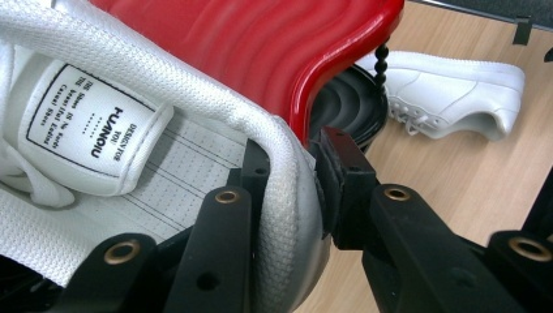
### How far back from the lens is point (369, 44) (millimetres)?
231 millimetres

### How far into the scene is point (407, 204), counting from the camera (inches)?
2.8 inches

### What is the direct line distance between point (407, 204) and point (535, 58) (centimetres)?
60.1 centimetres

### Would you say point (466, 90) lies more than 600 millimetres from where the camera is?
No

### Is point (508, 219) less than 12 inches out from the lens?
No

